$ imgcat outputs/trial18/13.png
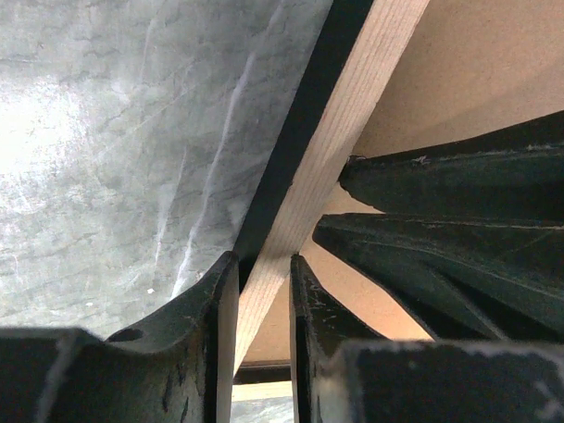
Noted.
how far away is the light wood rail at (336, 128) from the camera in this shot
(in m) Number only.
0.114
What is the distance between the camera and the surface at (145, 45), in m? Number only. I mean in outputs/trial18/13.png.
0.105
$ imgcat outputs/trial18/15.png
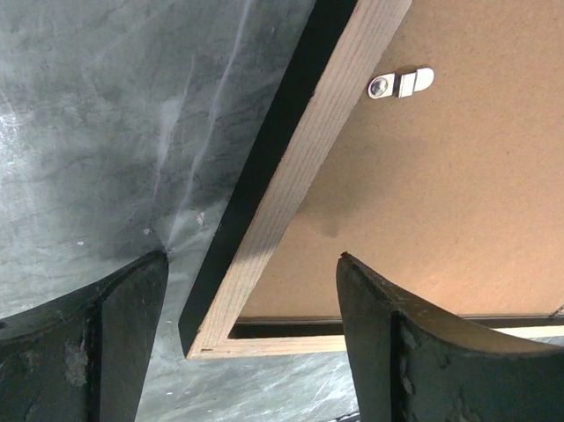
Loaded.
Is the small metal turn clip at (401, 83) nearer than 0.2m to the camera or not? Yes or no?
Yes
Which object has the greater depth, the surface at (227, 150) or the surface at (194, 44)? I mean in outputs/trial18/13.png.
surface at (227, 150)
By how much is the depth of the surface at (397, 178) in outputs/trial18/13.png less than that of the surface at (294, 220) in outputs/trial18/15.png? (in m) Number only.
0.032
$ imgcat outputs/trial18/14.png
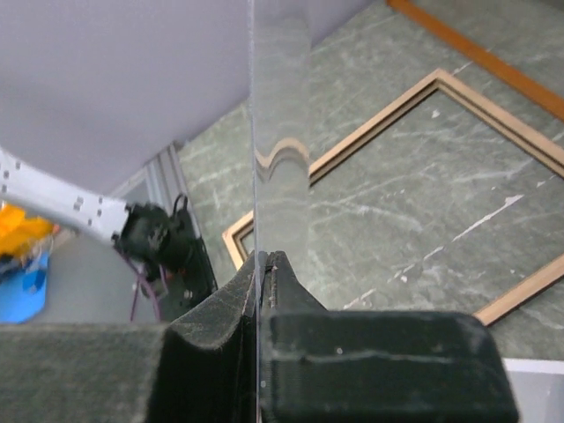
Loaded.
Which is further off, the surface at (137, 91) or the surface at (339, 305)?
surface at (137, 91)
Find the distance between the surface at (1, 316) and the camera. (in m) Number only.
0.877
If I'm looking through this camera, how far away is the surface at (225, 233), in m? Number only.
0.644
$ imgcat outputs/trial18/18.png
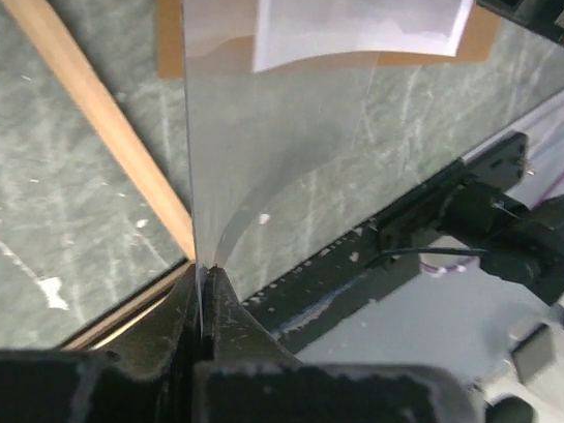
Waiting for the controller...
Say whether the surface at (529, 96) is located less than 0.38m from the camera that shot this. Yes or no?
No
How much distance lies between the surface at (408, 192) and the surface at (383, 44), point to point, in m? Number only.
0.163
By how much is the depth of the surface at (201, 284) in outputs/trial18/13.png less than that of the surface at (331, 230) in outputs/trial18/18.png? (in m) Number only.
0.326
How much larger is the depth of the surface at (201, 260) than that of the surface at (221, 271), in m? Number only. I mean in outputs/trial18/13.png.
0.040
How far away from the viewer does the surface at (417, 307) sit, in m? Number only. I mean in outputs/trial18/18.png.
0.585
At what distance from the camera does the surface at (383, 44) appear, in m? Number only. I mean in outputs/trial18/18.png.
0.356
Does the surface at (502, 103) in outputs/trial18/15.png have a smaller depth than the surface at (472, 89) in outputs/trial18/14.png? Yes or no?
Yes
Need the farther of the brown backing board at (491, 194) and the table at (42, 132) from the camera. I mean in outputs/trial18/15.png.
brown backing board
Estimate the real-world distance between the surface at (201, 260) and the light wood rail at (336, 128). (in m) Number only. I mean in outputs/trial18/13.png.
0.078
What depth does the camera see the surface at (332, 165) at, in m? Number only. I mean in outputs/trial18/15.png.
0.139
